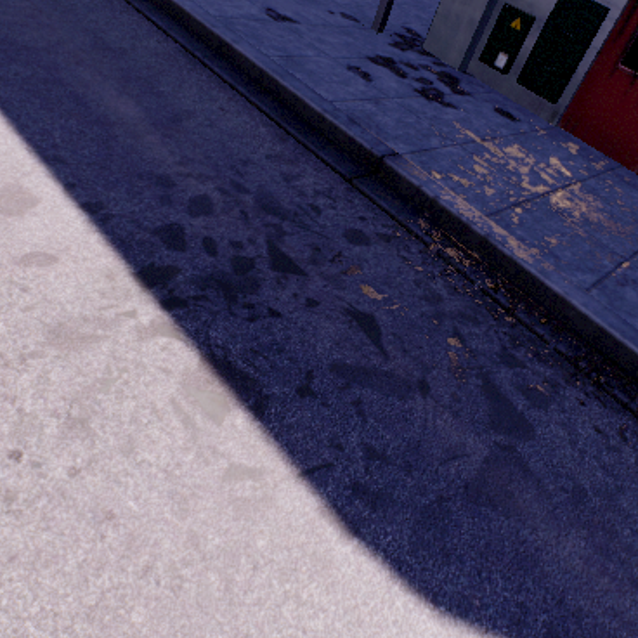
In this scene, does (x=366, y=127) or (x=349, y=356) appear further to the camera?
(x=366, y=127)

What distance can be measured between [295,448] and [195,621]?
101cm

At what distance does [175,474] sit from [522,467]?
2.21 metres

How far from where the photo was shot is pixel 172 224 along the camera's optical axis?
177 inches

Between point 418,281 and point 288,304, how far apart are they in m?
1.34

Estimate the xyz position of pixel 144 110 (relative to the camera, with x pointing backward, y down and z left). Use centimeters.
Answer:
(-569, -217, 177)

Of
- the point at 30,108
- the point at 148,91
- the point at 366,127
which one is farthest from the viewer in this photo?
the point at 366,127

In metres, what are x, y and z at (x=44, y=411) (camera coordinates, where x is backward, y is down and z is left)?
(-3.09, 0.46, 1.42)

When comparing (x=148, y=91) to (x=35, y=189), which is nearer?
(x=35, y=189)

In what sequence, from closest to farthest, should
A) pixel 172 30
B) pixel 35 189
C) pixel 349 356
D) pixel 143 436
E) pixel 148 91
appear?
pixel 143 436 < pixel 349 356 < pixel 35 189 < pixel 148 91 < pixel 172 30

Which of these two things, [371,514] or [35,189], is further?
[35,189]

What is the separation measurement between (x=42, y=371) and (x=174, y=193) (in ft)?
6.85

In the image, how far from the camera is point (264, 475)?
3171mm

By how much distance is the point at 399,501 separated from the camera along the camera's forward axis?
3.28m

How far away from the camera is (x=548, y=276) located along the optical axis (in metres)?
5.06

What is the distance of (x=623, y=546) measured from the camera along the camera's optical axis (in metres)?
3.48

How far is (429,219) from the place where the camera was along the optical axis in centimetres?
564

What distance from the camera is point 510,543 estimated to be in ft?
10.8

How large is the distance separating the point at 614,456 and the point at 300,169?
3915mm

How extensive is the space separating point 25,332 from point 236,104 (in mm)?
4045

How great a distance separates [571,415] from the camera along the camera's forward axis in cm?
421

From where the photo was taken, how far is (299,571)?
2865 mm

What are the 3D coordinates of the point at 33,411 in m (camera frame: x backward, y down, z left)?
(-3.08, 0.46, 1.46)
